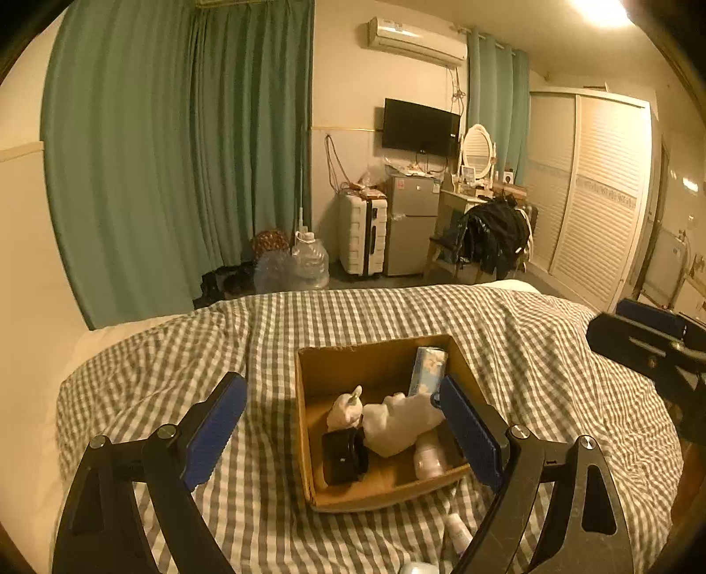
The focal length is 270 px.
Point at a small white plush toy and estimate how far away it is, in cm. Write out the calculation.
Location: (347, 411)
Opposite edges: (331, 408), (362, 408)
Apparent size = 362 - 331 = 31 px
Physical size ≈ 3.9 cm
Distance from the camera = focal length * physical size / apparent size = 270 * 3.9 / 31 = 34.0 cm
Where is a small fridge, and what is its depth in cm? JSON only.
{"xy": [413, 198], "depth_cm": 186.7}
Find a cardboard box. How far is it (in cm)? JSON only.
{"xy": [327, 371], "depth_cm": 36.0}
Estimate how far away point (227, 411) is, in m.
0.091
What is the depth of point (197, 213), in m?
1.871
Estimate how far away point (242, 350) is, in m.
0.426
